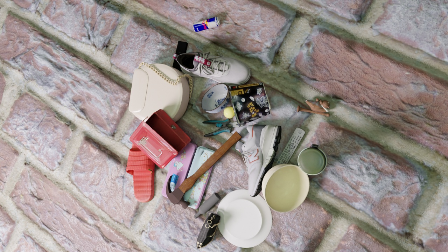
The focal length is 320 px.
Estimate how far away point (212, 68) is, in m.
1.018
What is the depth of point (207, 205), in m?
1.073
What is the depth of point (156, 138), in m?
1.015
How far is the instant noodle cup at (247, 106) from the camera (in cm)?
102.3
